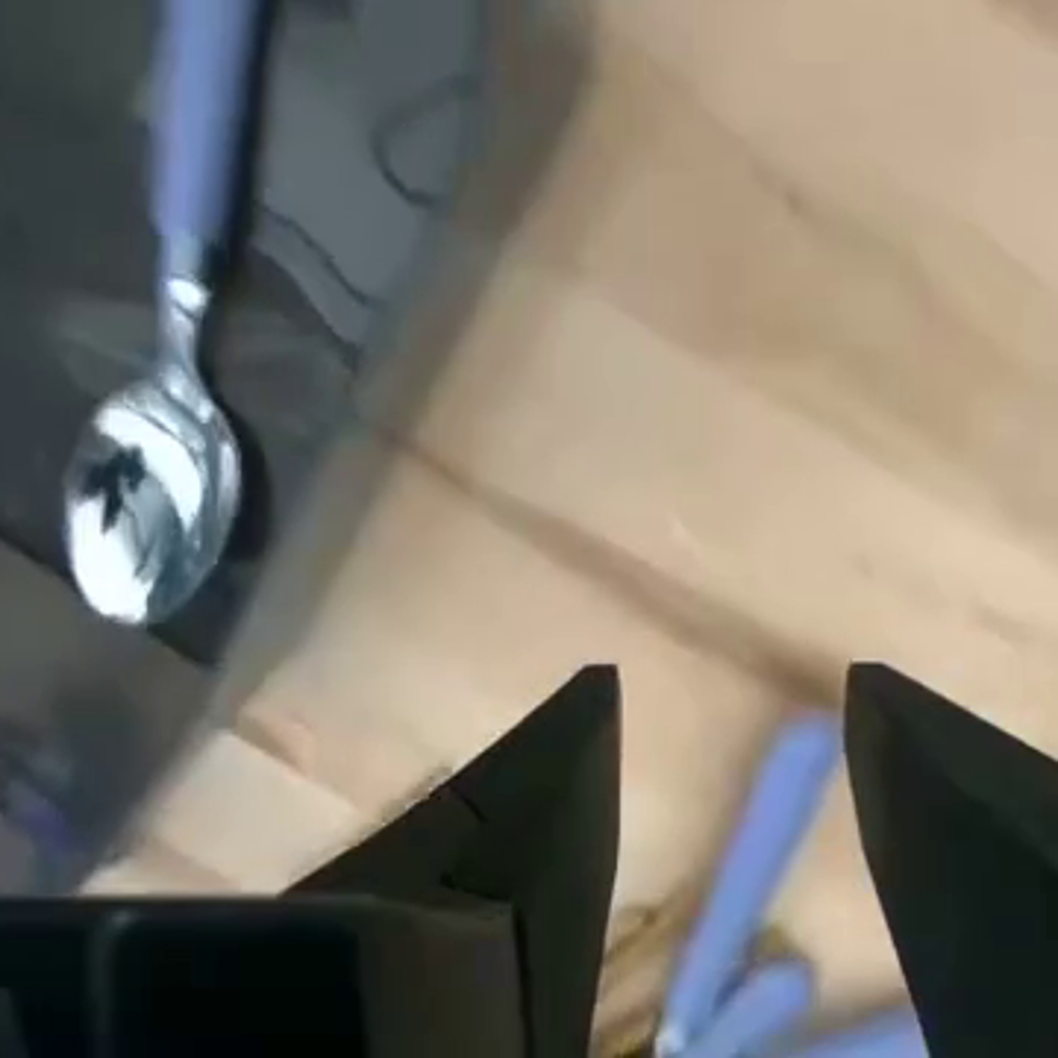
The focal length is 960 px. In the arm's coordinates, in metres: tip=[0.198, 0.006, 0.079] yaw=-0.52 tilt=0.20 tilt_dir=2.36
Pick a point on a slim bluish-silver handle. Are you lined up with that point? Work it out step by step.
Slim bluish-silver handle: at (210, 136)
Where the gripper would land: (793, 491)
Offset right in the image ≈ -0.118 m
Offset up in the image ≈ 0.069 m
Image right, in the arm's axes = (cos(yaw), sin(yaw)) = (cos(-0.52), sin(-0.52)) = (0.868, -0.497)
Image up, in the arm's axes = (-sin(yaw), cos(yaw)) = (0.497, 0.868)
Move = offset right * image right + offset up * image up = -0.118 * (0.868, -0.497) + 0.069 * (0.497, 0.868) = (-0.068, 0.119) m
Target = tip + move = (0.198, 0.006) + (-0.068, 0.119) = (0.130, 0.125) m
Distance to move = sqrt((-0.068)^2 + 0.119^2) = 0.137 m
Lined up (within 0.02 m)? 0.137 >= 0.02, so no
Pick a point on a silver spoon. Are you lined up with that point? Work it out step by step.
Silver spoon: at (151, 480)
Where the gripper would land: (793, 491)
Offset right in the image ≈ -0.136 m
Offset up in the image ≈ 0.000 m
Image right, in the arm's axes = (cos(yaw), sin(yaw)) = (cos(-0.52), sin(-0.52)) = (0.868, -0.497)
Image up, in the arm's axes = (-sin(yaw), cos(yaw)) = (0.497, 0.868)
Move = offset right * image right + offset up * image up = -0.136 * (0.868, -0.497) + 0.000 * (0.497, 0.868) = (-0.118, 0.068) m
Target = tip + move = (0.198, 0.006) + (-0.118, 0.068) = (0.080, 0.074) m
Distance to move = sqrt((-0.118)^2 + 0.068^2) = 0.136 m
Lined up (within 0.02 m)? 0.136 >= 0.02, so no
